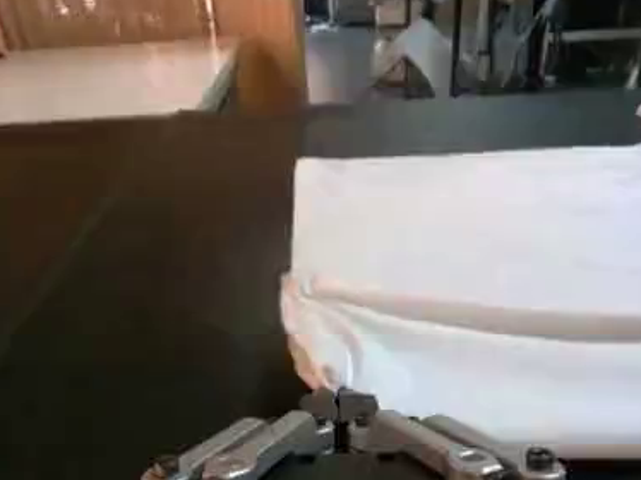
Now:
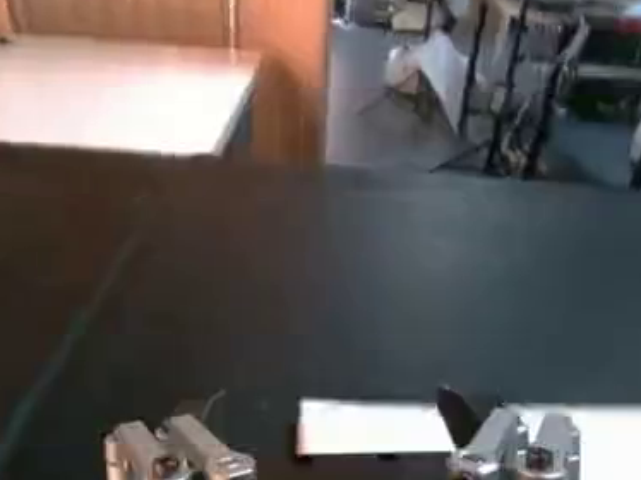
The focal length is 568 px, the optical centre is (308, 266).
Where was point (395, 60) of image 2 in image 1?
[380, 52]
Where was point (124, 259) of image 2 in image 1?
[123, 187]
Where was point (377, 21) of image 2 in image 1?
[361, 20]
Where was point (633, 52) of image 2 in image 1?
[617, 11]
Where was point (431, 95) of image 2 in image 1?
[419, 79]
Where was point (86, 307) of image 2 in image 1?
[92, 221]
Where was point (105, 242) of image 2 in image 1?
[105, 178]
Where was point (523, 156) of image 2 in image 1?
hidden
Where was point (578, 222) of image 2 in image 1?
[540, 116]
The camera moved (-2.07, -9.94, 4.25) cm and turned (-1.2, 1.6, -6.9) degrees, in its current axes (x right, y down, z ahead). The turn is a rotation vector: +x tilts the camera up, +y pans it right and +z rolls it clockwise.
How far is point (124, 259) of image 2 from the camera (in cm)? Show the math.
Match in image 1: (123, 187)
Lens distortion: small
Without the rotation = (123, 187) rotated by (1.2, -1.6, 6.9) degrees = (116, 151)
Shift in y = 151 - 259 = -108 px
Pixels from centre = 151 - 266 = -115 px
Depth = (focal length * move down - pixels from centre * move ahead) / shift = (568 * (-9.94) - (-115) * 4.25) / (-108) = (-5645.92 - (-488.75)) / (-108) = -5157.17 / (-108) = 47.8 cm
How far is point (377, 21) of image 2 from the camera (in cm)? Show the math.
Match in image 1: (361, 20)
Lens distortion: small
Without the rotation = (361, 20) rotated by (1.2, -1.6, 6.9) degrees = (376, 14)
Shift in y = 14 - 21 = -7 px, too small to triangulate
Depth by eye ~ 603.0 cm
